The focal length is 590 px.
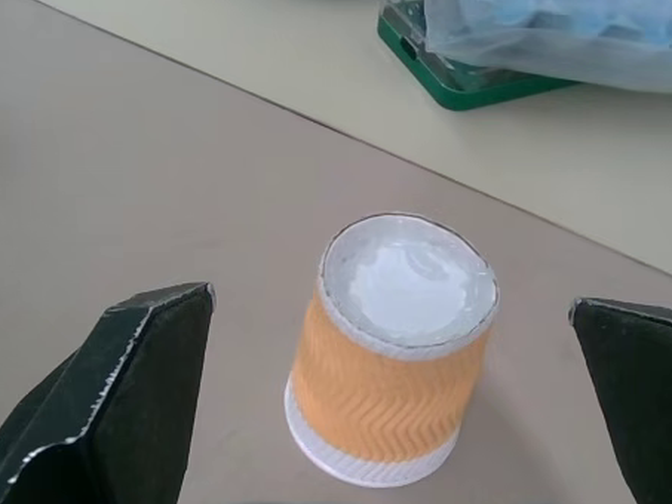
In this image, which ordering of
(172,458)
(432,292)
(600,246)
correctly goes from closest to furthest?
(172,458) → (432,292) → (600,246)

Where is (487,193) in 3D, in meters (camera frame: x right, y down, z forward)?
(0.086, -0.033, 0.333)

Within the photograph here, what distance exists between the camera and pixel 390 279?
0.585 ft

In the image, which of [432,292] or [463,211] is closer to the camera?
[432,292]

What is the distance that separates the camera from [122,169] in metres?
0.315

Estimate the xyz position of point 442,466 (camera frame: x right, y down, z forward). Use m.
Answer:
(0.041, 0.083, 0.222)

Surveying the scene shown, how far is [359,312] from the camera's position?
0.171m

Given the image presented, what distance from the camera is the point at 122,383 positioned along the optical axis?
0.064 m

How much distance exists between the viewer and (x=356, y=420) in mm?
189

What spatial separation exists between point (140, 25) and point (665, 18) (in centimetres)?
34.7

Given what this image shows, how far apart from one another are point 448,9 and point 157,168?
18.5 cm

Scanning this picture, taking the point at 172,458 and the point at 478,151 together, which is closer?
the point at 172,458

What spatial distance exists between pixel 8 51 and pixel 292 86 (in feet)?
0.587

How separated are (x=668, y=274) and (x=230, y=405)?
234 millimetres

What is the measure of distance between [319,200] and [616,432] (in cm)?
24.1

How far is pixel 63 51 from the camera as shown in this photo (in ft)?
1.253

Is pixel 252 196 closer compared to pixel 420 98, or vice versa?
pixel 252 196

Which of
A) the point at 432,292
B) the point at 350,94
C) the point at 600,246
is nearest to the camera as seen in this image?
the point at 432,292

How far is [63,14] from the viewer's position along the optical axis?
41.3 cm

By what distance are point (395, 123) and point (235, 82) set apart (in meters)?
0.105

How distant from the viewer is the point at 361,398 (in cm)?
18.1

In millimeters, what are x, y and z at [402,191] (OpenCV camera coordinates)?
(37, -33, 327)

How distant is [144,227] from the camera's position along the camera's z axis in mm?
290
